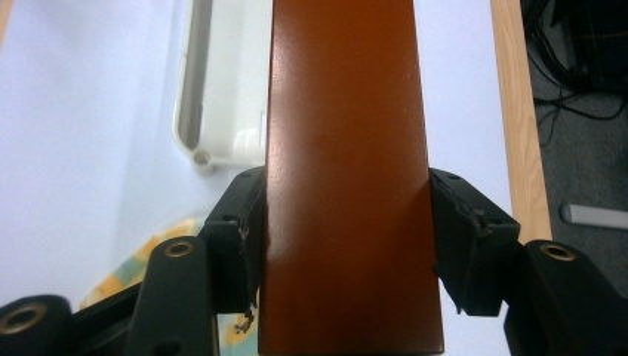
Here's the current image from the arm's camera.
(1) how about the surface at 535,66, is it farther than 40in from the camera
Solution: Yep.
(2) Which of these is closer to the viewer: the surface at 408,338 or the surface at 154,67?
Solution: The surface at 408,338.
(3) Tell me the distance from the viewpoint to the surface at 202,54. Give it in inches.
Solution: About 11.7in.
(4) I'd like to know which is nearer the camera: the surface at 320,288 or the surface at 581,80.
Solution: The surface at 320,288 is nearer.
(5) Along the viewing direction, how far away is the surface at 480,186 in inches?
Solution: The camera is 14.2in from the surface at 480,186.
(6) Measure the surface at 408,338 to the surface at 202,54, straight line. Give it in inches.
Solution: About 11.6in, straight-line.
